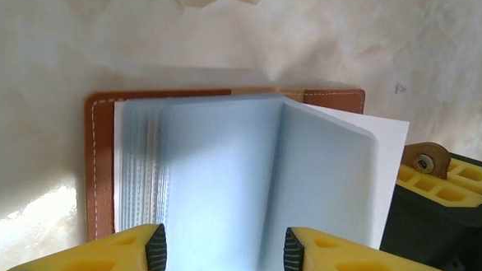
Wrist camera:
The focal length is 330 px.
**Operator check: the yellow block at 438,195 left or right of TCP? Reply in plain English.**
The answer is right.

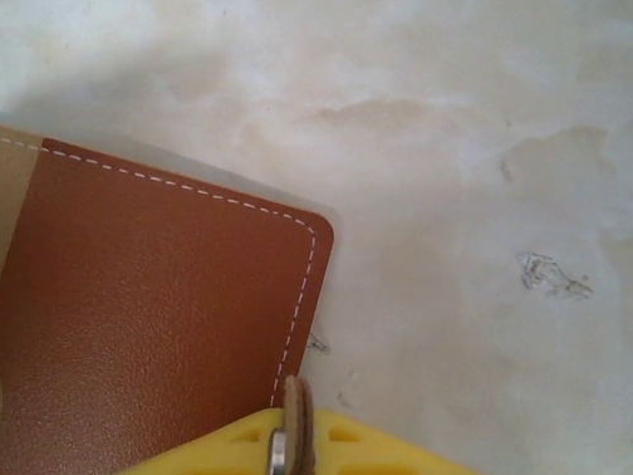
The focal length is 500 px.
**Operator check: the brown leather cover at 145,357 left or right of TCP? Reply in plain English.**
The answer is left.

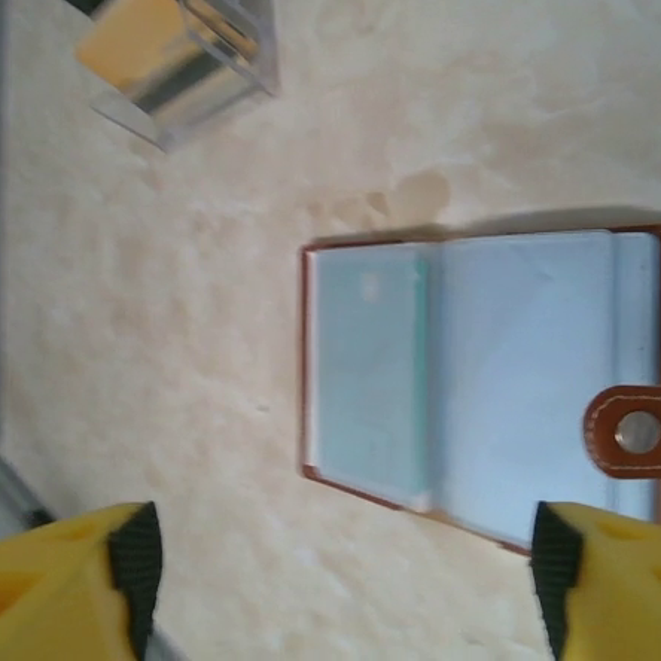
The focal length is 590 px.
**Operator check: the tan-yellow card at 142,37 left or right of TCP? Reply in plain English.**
The answer is left.

